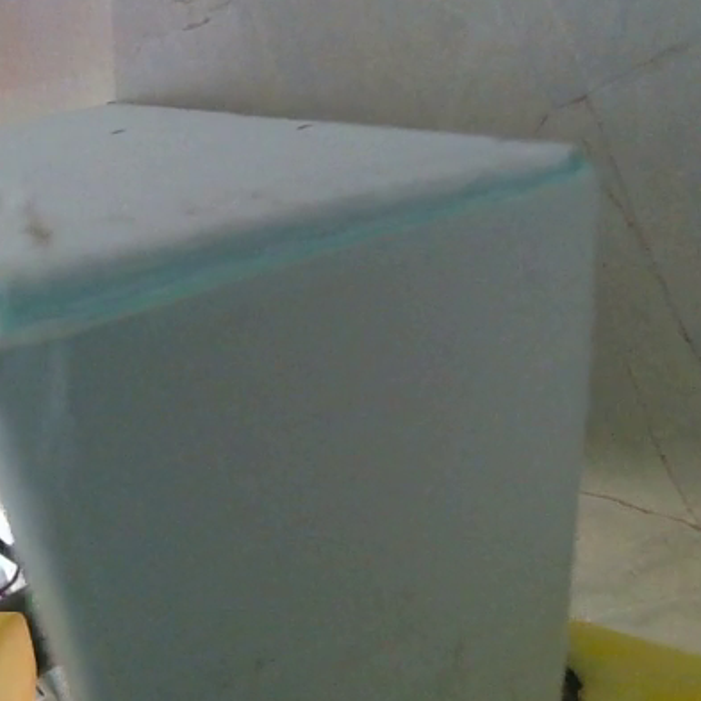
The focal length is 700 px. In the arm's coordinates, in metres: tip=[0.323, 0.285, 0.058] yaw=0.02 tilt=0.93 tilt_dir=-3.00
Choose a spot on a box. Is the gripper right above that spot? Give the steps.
Box: at (296, 491)
Spot straight below the gripper: (487, 505)
Error right in the picture ~ 0.018 m, after correcting for the viewing angle (in raw pixels, the point is left of the landing spot)
Error up in the picture ~ 0.044 m
Picture right, in the arm's axes = (cos(yaw), sin(yaw)) = (cos(0.02), sin(0.02)) = (1.000, 0.020)
Picture up, in the arm's axes = (-sin(yaw), cos(yaw)) = (-0.020, 1.000)
Move = error right * picture right + error up * picture up = 0.018 * (1.000, 0.020) + 0.044 * (-0.020, 1.000) = (0.017, 0.044) m
New position = tip + move = (0.323, 0.285) + (0.017, 0.044) = (0.340, 0.329) m
Distance to move = sqrt(0.017**2 + 0.044**2) = 0.047 m
Lined up (within 0.02 m)? 0.047 >= 0.02, so no
